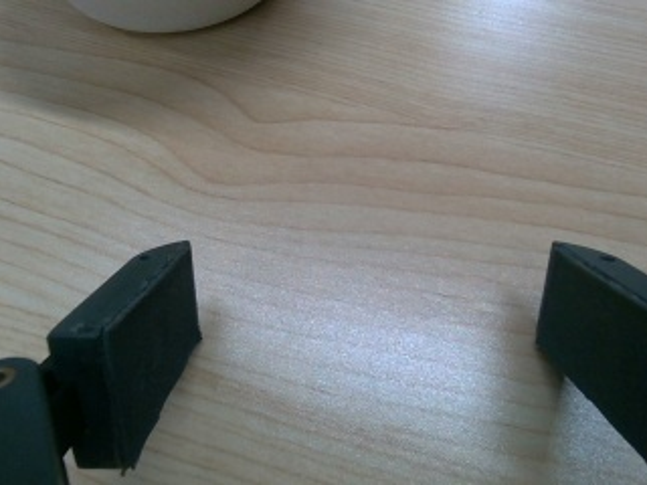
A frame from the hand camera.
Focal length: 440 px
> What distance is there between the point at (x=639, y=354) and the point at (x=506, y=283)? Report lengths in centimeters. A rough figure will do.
Approx. 5 cm
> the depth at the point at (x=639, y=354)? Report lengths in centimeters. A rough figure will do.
Approx. 6 cm
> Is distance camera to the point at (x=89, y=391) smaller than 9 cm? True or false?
True
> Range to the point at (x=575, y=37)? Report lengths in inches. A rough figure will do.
Approx. 6 in
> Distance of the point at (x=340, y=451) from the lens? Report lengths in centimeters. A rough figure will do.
Approx. 9 cm
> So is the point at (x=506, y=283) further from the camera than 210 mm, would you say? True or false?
False
